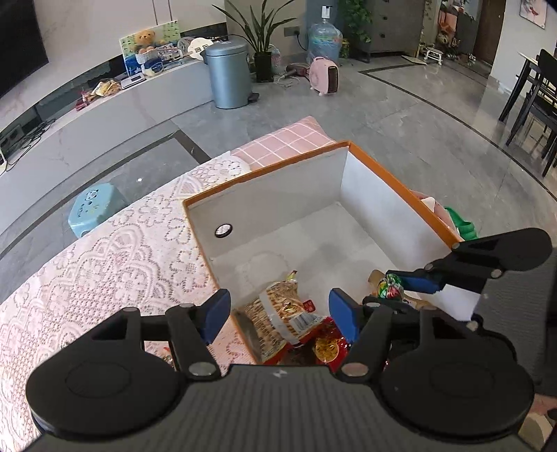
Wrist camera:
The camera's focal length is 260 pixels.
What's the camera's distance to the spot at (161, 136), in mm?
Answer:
~1289 mm
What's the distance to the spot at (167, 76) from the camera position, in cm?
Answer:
~119.0 cm
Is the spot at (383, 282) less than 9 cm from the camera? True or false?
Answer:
false
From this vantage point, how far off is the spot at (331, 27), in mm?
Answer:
~1622 mm
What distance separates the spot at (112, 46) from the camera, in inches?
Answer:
~39.4 in
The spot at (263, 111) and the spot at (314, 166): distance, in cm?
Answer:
~126.0 cm
